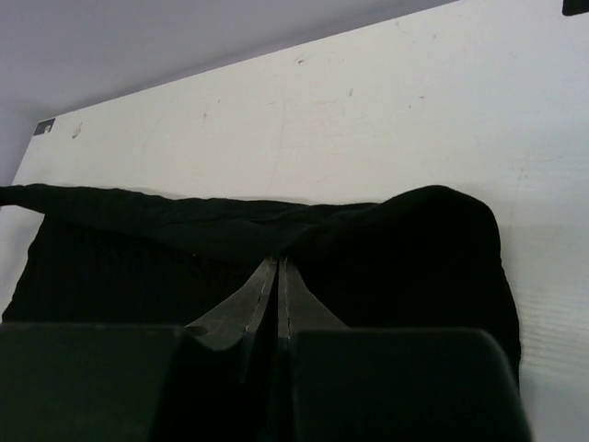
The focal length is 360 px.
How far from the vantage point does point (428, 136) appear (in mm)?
247

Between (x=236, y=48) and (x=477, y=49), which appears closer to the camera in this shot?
(x=477, y=49)

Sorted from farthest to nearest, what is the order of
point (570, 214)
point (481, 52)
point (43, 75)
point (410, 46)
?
point (43, 75), point (410, 46), point (481, 52), point (570, 214)

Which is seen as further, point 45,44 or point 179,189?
point 45,44

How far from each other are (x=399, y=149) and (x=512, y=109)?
7.2 centimetres

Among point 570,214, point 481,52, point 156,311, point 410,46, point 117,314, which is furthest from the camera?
point 117,314

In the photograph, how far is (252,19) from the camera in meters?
0.363

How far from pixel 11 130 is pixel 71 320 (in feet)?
2.055

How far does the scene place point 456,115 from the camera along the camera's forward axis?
0.788ft

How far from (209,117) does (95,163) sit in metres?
0.264

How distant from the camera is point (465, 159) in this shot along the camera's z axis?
22.8cm

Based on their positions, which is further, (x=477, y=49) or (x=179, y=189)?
(x=179, y=189)

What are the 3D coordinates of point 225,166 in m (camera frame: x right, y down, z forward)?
(-0.070, -0.061, 0.367)

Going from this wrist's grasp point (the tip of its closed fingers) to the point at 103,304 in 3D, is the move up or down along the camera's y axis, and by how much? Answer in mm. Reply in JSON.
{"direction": "down", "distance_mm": 74}

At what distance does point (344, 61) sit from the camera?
0.317 metres

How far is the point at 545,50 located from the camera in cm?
22.0

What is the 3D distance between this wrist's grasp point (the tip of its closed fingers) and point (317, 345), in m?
0.118

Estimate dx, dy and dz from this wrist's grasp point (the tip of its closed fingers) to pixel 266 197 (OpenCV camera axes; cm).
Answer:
(-1.9, -4.2, 17.0)

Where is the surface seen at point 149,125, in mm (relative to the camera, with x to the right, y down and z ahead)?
(-201, -139, 495)

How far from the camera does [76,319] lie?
0.436 metres

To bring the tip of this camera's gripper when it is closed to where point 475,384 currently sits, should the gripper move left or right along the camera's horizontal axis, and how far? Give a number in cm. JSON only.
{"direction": "right", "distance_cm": 2.2}

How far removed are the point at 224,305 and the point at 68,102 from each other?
2.527 feet

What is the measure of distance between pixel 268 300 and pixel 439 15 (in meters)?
0.280

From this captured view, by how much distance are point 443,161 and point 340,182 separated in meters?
0.076

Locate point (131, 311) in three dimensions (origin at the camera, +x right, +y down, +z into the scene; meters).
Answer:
(-0.172, 0.089, 0.376)

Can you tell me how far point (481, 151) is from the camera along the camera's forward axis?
0.732 ft

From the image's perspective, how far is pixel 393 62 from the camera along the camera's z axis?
28.6cm
